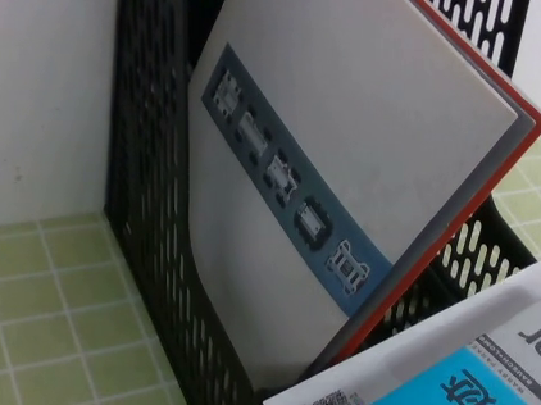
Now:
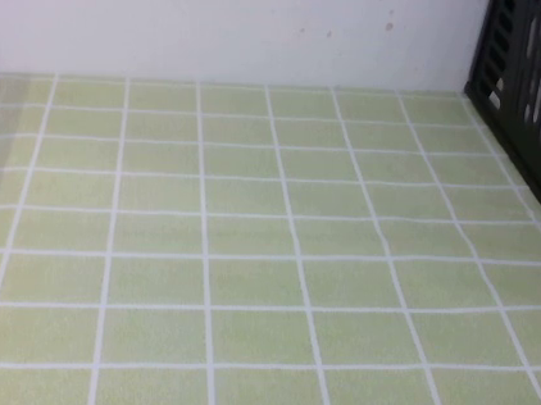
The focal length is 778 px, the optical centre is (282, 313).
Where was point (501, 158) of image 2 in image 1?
[137, 303]
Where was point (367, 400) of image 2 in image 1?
out of view
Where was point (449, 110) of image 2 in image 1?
[90, 243]
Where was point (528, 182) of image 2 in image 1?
[158, 334]
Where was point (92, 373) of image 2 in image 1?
out of view
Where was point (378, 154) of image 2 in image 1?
[25, 325]
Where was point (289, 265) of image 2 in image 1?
out of view
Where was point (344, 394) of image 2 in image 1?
out of view
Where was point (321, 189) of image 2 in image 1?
out of view
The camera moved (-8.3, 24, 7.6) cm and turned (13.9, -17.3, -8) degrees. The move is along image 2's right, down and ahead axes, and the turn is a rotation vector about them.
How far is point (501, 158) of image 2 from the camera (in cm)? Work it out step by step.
Same point in image 1: (137, 303)
Lens distortion: small
With the camera's turn undone = (137, 303) rotated by (-13.9, 17.3, 8) degrees = (363, 491)
Parallax in y = 491 - 158 = 333 px
Pixels from centre = 491 - 313 = 178 px
Depth = (focal length × move down - pixels from centre × move ahead) / parallax = (778 × 24 - 178 × 7.6) / 333 = (18672 - 1352.8) / 333 = 17319.2 / 333 = 52.0 cm
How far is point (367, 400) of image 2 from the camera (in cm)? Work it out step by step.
Same point in image 1: out of view, so can't triangulate
Depth ≈ 33.6 cm
